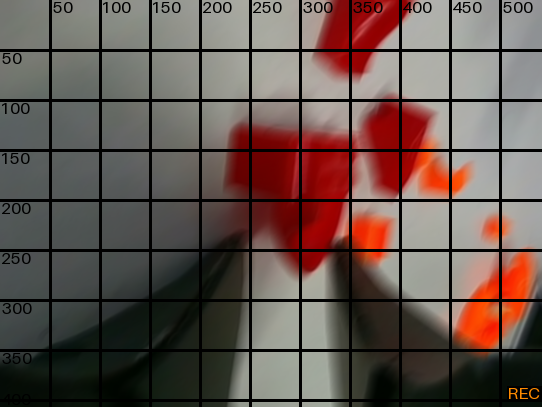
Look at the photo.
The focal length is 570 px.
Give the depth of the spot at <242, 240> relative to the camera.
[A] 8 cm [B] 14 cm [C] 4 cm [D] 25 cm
B
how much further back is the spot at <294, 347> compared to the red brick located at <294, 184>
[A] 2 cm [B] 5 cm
B
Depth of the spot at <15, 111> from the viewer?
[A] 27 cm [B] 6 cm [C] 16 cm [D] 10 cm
D
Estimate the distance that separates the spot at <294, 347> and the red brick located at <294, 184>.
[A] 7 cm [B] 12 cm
A
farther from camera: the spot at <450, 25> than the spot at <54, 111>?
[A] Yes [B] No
A
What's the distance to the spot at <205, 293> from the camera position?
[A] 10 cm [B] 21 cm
A
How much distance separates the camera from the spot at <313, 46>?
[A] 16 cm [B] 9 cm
A
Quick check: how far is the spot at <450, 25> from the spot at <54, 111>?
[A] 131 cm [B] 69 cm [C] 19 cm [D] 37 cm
C
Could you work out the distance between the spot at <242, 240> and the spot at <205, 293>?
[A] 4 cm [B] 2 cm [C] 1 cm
A
